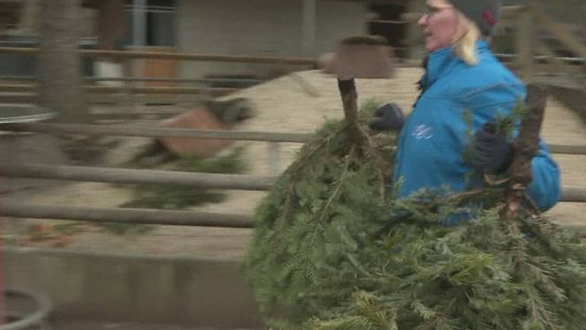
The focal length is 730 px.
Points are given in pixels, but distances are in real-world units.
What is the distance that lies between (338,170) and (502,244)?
0.96m

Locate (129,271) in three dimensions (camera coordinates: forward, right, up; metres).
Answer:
(4.43, -0.99, -0.64)

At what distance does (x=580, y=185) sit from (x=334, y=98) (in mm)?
3167

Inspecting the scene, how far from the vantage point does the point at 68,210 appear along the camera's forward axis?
4461 mm

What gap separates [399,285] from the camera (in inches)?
84.4

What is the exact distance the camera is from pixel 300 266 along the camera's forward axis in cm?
270

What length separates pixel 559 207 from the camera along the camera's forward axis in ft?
18.3

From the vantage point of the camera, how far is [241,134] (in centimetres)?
466

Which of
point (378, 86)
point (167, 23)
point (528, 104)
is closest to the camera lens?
point (528, 104)

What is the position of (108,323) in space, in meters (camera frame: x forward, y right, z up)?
(4.45, -1.12, -0.96)

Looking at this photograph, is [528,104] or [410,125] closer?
[528,104]

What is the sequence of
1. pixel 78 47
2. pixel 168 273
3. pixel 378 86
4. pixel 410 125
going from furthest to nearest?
1. pixel 378 86
2. pixel 78 47
3. pixel 168 273
4. pixel 410 125

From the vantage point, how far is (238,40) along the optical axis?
17549mm

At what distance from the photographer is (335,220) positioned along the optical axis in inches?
106

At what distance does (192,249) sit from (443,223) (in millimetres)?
2875

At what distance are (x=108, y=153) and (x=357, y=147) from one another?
4.03 meters

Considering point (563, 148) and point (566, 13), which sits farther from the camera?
point (566, 13)

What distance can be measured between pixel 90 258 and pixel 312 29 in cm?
1286

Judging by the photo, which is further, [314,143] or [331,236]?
[314,143]

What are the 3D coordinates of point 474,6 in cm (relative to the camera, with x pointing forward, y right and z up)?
(244, 61, 53)

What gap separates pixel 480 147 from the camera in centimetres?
217

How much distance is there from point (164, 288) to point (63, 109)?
6.93 ft

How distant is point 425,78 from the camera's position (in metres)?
2.64
